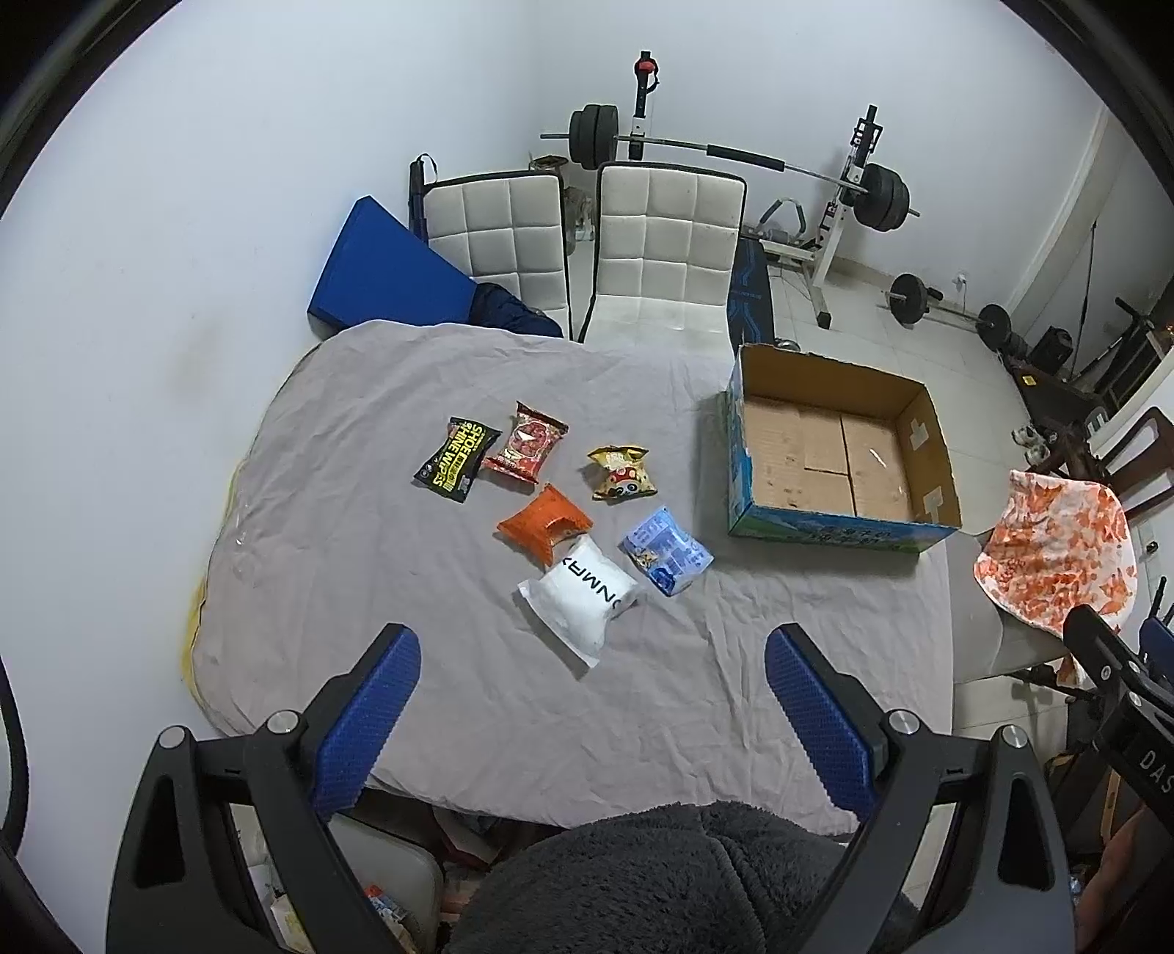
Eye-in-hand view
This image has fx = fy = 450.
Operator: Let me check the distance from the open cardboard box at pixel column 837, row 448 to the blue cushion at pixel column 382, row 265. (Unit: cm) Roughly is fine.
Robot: 93
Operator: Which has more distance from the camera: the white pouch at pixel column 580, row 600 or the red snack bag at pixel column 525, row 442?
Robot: red snack bag
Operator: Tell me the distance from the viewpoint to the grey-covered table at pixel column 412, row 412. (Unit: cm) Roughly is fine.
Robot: 64
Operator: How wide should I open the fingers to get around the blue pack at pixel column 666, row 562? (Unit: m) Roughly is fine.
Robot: 0.09
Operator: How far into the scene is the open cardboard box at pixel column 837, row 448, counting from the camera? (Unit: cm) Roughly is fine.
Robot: 62
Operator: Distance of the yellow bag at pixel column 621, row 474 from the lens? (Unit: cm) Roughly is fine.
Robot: 56
